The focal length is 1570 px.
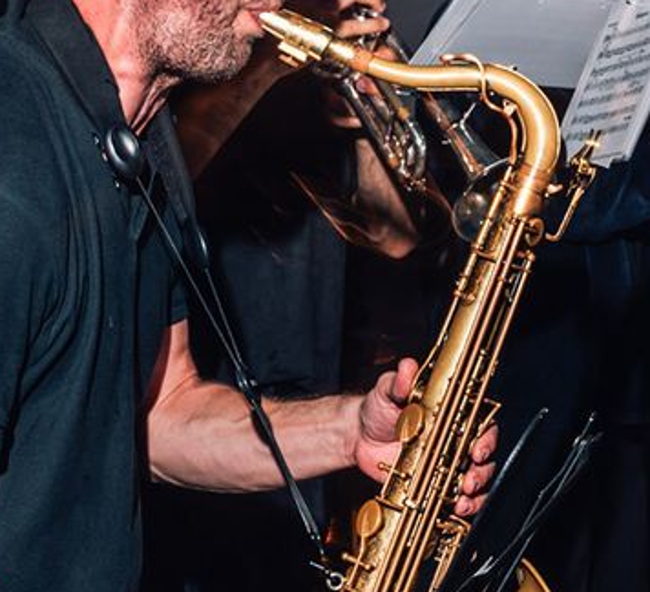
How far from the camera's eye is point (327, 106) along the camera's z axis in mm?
4014

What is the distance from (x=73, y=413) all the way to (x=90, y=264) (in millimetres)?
201

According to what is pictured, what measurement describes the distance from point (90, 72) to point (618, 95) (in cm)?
165

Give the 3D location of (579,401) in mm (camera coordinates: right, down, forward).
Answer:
(680, 281, 4219)

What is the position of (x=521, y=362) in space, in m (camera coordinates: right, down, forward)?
(0.52, 0.18, 4.19)

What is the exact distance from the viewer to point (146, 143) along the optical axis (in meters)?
2.54

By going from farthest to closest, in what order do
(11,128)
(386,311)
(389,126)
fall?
(386,311) > (389,126) > (11,128)

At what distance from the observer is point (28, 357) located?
1989 millimetres

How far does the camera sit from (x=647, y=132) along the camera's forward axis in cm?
456

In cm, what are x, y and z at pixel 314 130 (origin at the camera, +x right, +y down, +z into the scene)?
(-3, -43, 407)

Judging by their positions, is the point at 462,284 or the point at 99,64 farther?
the point at 462,284

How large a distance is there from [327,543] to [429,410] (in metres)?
1.07

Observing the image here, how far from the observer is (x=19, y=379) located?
1924 millimetres

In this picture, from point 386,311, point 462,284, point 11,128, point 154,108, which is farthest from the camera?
point 386,311

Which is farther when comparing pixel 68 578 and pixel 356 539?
pixel 356 539

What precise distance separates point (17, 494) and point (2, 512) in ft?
0.10

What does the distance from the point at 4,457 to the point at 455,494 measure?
3.35ft

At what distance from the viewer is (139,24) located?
228 centimetres

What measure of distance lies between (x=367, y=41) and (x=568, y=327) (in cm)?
102

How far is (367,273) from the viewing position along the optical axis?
715 cm

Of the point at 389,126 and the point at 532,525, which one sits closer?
the point at 532,525

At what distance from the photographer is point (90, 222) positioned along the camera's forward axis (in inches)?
82.2

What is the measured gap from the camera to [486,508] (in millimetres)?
2048
